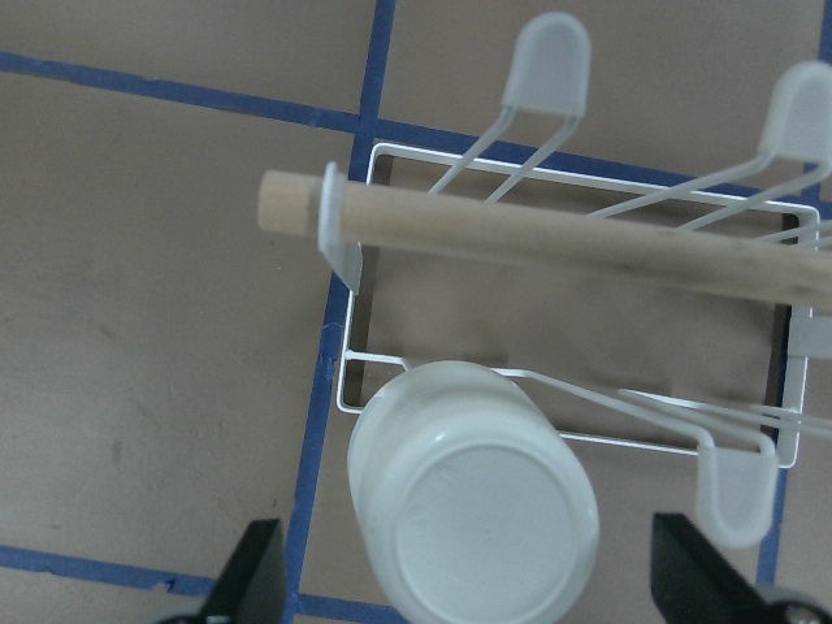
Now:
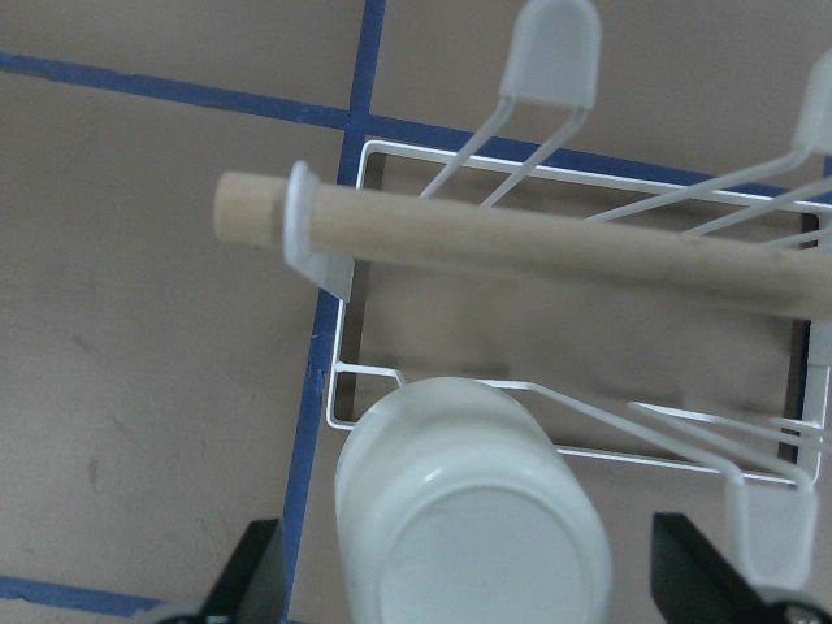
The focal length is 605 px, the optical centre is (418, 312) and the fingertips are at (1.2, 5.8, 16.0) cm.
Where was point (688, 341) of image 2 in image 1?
[675, 332]
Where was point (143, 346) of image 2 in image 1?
[164, 335]
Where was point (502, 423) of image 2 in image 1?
[502, 396]
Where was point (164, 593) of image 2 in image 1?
[183, 567]
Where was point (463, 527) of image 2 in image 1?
[468, 481]
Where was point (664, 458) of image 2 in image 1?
[652, 441]
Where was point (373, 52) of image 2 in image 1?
[382, 60]
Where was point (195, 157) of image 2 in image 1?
[213, 157]
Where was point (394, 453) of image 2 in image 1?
[407, 420]
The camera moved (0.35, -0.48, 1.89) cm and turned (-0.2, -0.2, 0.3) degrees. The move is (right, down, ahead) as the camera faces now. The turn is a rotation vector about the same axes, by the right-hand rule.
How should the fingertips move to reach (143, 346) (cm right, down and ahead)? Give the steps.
In image 1: (164, 335)
Lens distortion: small
Corrected for the turn = (164, 335) rotated by (0.2, 0.2, -0.3) degrees = (167, 334)
Parallax in x = 167 − 143 = 24 px
Pixels from centre = 167 − 418 = -251 px
Depth = (focal length × move right − pixels from centre × move ahead) / parallax = (605 × 0.35 − (-251) × 1.89) / 24 = (211.75 − (-474.39)) / 24 = 686.14 / 24 = 28.6 cm
Right of the camera = (x − centre x) × depth / focal length = (143 − 418) × 28.6 / 605 = -13.0 cm
Down from the camera = (y − centre y) × depth / focal length = (346 − 312) × 28.6 / 605 = 1.6 cm
From the fingertips = (right, down, depth) − fingertips = (-13.0, 1.6, 28.6) − (1.2, 5.8, 16.0) = (-14.2, -4.2, 12.6) cm
Would the fingertips close on that exact spot? no
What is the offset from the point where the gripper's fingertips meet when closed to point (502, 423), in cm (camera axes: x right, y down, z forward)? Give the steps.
In image 1: (502, 396)
Lens distortion: small
Corrected for the turn = (502, 396) rotated by (0.2, 0.2, -0.3) degrees = (505, 393)
Parallax in y = 393 − 423 = -30 px
Pixels from centre = 393 − 312 = 81 px
Depth = (focal length × move down − pixels from centre × move ahead) / parallax = (605 × (-0.48) − 81 × 1.89) / (-30) = (-290.4 − 153.09) / (-30) = -443.49 / (-30) = 14.8 cm
Right of the camera = (x − centre x) × depth / focal length = (502 − 418) × 14.8 / 605 = 2.1 cm
Down from the camera = (y − centre y) × depth / focal length = (423 − 312) × 14.8 / 605 = 2.7 cm
From the fingertips = (right, down, depth) − fingertips = (2.1, 2.7, 14.8) − (1.2, 5.8, 16.0) = (0.9, -3.1, -1.2) cm
Would the fingertips close on that exact spot? no
